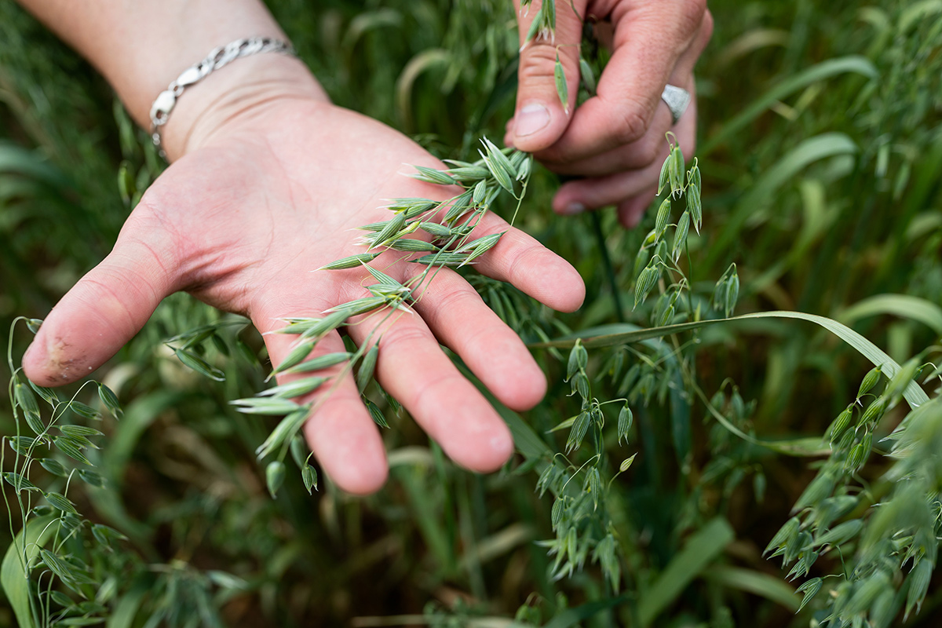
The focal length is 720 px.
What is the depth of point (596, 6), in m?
0.263
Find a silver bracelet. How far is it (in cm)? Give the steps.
Position in the image: (203, 71)
Endpoints: (151, 116), (269, 37)
Size in pixels = sqrt((269 - 151)^2 + (116 - 37)^2) = 142 px
True size: about 5.8 cm
Distance = focal length * true size / size in pixels = 720 * 5.8 / 142 = 29.4 cm
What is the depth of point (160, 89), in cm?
29.3
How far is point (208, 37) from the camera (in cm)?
29.5
